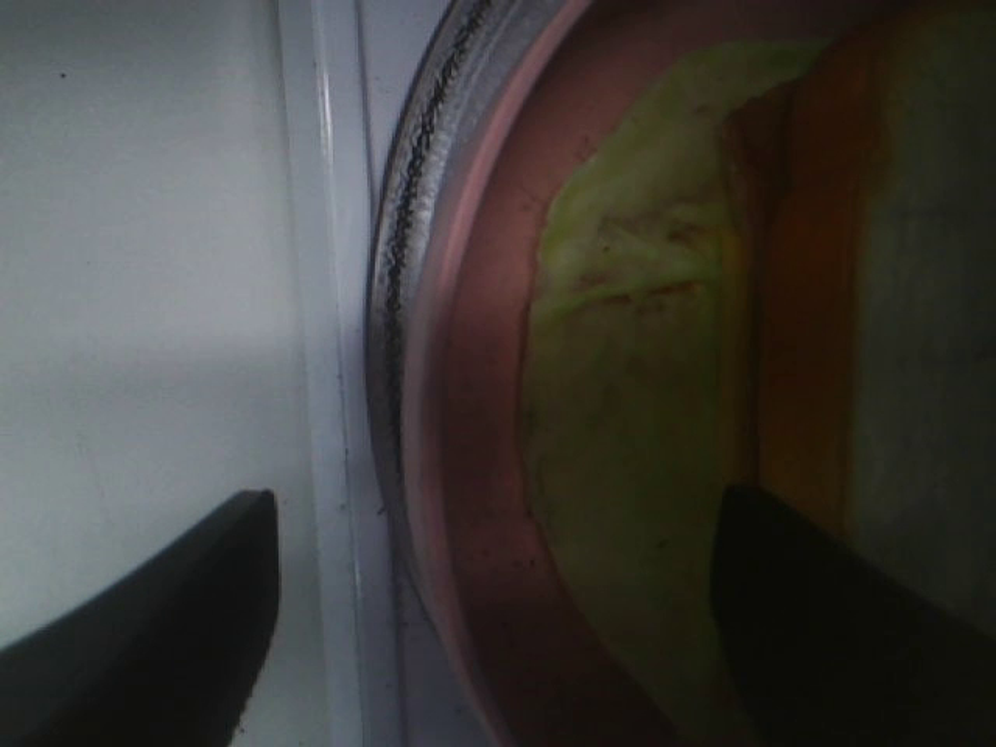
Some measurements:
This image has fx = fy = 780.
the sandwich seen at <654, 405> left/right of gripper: right
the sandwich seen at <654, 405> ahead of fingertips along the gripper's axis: 4.1cm
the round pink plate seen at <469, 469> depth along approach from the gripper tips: 3.1cm
